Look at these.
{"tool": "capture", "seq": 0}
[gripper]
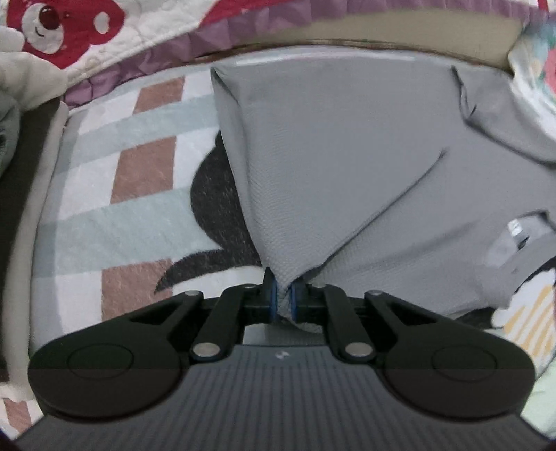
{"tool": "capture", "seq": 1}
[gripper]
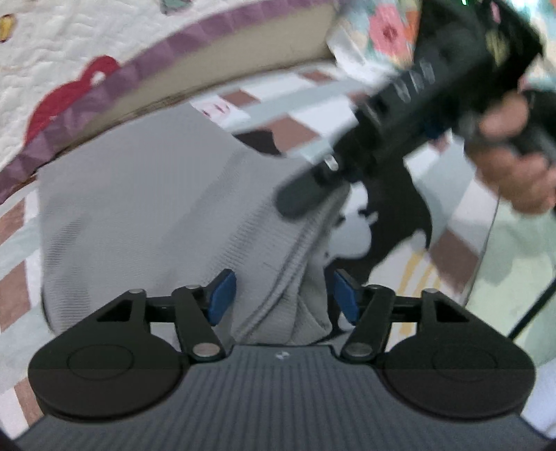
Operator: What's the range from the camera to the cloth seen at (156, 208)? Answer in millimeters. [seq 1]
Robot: 240
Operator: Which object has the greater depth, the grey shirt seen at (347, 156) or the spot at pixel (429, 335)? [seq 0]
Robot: grey shirt seen at (347, 156)
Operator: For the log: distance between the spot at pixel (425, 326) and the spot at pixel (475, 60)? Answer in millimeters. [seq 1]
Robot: 98
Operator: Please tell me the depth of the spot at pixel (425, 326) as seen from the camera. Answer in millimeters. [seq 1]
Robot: 65
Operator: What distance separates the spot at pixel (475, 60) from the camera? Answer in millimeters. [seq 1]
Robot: 64
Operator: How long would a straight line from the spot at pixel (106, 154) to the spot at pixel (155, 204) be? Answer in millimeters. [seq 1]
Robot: 156
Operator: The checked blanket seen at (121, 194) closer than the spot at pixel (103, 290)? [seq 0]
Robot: no
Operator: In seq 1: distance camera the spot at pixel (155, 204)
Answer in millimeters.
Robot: 242
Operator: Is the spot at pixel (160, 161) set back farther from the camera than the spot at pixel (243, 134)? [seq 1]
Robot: no
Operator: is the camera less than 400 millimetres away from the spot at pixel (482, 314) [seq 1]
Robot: yes
